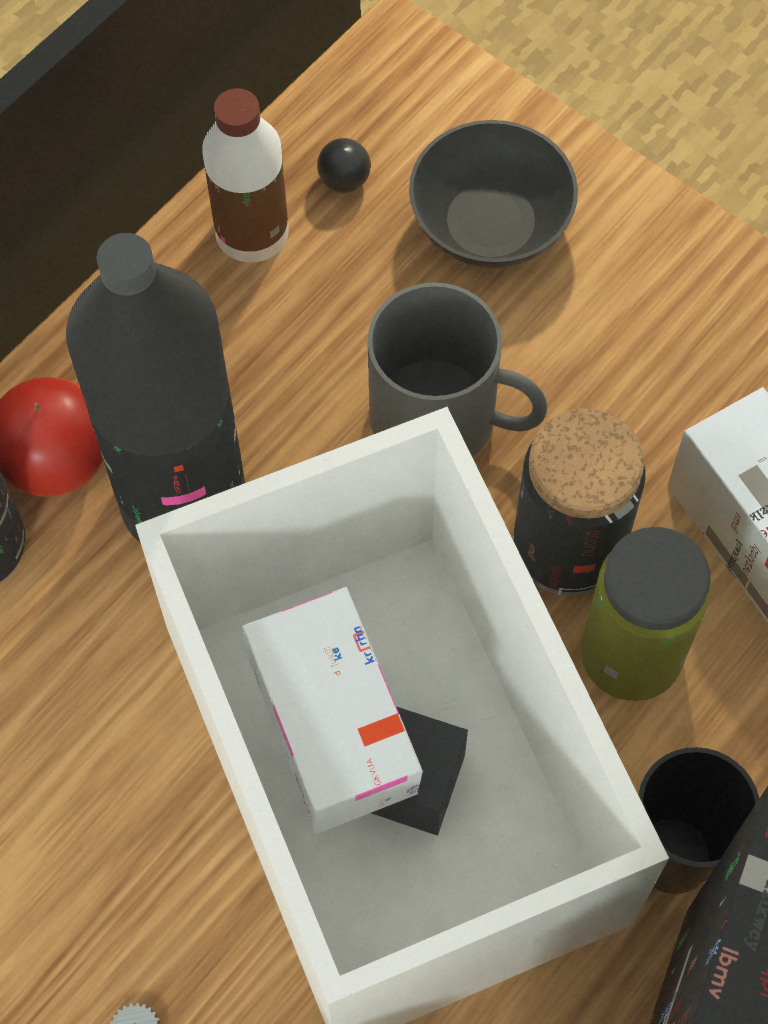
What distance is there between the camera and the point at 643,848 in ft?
3.372

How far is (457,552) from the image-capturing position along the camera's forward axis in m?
1.218

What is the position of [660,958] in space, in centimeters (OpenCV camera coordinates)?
(17.2, 27.7, 117.2)

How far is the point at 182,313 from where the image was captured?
1060 mm

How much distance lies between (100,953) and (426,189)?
0.588 metres

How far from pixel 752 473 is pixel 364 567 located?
26.6 cm

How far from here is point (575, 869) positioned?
46.93 inches

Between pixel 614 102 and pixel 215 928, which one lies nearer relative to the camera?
pixel 215 928

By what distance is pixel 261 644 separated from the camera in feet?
3.642

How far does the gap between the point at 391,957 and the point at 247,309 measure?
0.536m

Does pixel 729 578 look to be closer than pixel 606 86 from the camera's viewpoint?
Yes

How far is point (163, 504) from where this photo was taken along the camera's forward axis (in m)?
1.208

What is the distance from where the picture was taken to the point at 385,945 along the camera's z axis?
117.3cm

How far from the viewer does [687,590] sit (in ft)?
3.675

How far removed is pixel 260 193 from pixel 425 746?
0.405 metres

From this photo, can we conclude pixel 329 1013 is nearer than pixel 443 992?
Yes

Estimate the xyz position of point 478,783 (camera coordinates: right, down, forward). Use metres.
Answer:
(0.061, 0.175, 1.215)
